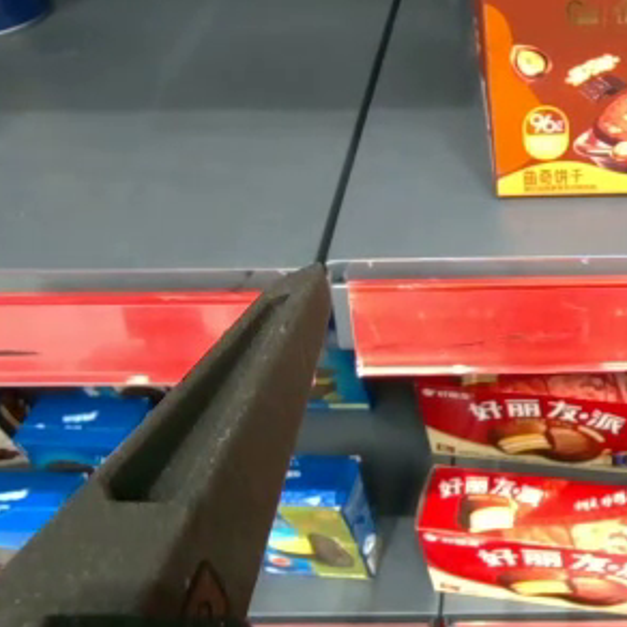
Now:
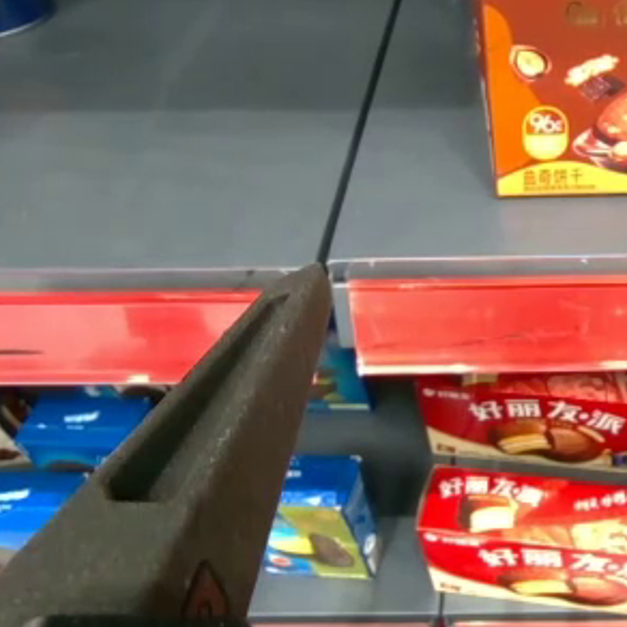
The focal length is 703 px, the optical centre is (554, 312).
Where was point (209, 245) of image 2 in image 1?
[207, 246]
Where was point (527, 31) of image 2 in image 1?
[527, 30]
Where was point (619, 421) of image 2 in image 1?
[619, 421]
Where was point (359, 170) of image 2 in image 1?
[359, 170]
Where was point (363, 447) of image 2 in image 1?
[363, 447]
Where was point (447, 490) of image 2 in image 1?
[447, 490]
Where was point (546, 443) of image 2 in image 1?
[546, 443]
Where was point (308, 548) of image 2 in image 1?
[307, 548]
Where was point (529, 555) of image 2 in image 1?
[528, 555]
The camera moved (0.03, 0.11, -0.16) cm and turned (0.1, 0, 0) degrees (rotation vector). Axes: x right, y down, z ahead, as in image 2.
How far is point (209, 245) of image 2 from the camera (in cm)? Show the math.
Same point in image 1: (207, 246)
Lens distortion: small
With the camera's turn undone = (207, 246) rotated by (-0.1, 0, 0) degrees = (207, 247)
Disparity in x = 207 - 209 = -2 px, too small to triangulate
Estimated depth ≈ 29.6 cm
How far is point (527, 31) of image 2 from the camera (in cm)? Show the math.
Same point in image 1: (527, 30)
Lens distortion: small
With the camera's turn undone = (527, 30) rotated by (-0.1, 0, 0) degrees = (527, 31)
Disparity in x = 527 - 527 = 0 px, too small to triangulate
Estimated depth ≈ 25.5 cm
